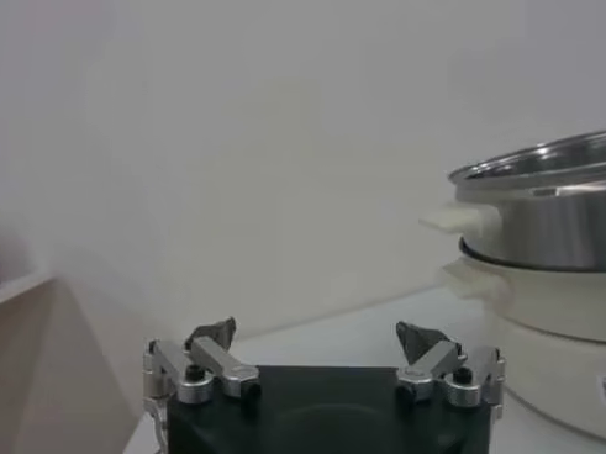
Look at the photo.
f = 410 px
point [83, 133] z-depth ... 65.2 cm
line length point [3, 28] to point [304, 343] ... 67.1 cm
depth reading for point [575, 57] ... 65.9 cm
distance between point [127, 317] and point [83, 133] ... 32.2 cm
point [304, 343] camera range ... 63.8 cm
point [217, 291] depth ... 71.5 cm
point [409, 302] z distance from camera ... 68.3 cm
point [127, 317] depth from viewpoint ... 71.9 cm
